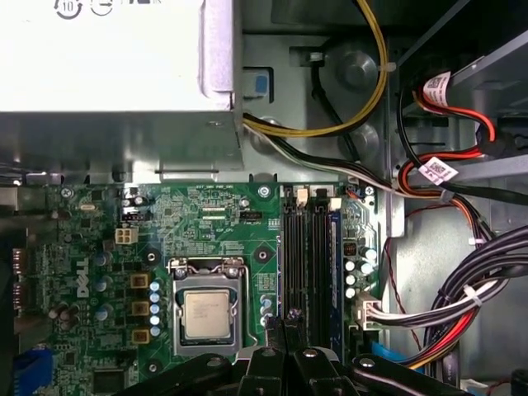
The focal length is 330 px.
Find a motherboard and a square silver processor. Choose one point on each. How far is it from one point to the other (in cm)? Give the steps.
Motherboard: pixel (158, 275), depth ≈ 21.9 cm
Square silver processor: pixel (206, 321), depth ≈ 21.5 cm
Difference in the image plane ≈ 4.4 cm
Depth difference = 21.9 - 21.5 = 0.4 cm
Distance = √(difference in the image plane² + depth difference²) = √(4.4² + 0.4²) = 4.4 cm
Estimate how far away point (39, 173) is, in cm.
22.2
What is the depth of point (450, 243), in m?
0.244
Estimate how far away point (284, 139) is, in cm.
22.8
